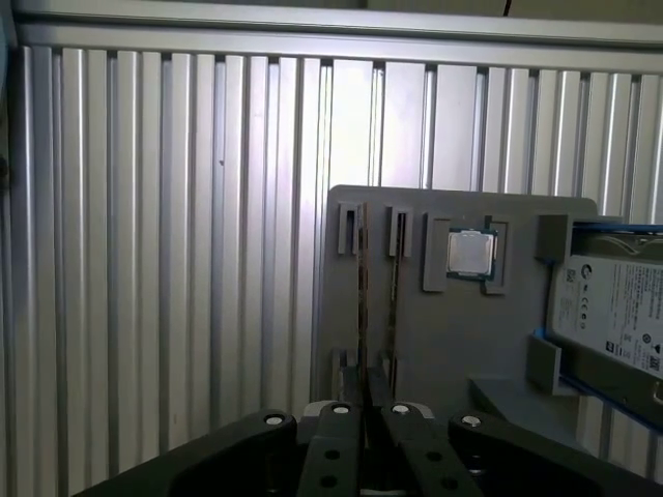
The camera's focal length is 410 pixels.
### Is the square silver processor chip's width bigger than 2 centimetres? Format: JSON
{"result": true}

